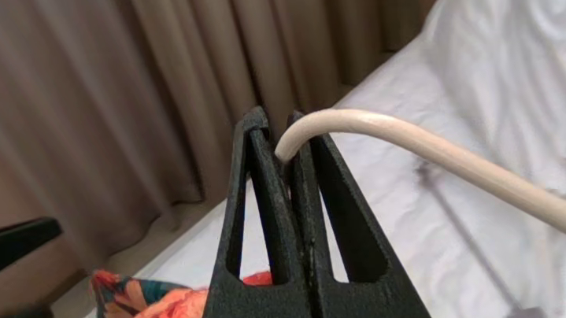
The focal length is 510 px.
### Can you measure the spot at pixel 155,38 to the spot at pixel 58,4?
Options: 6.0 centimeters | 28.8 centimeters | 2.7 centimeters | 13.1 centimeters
28.8 centimeters

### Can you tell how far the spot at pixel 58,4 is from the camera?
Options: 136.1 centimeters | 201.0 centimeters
136.1 centimeters

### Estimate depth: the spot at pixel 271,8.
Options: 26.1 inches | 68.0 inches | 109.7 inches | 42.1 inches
68.0 inches

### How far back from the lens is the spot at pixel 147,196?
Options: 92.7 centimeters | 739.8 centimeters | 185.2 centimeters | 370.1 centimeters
185.2 centimeters

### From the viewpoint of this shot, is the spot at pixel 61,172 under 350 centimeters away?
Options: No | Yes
Yes

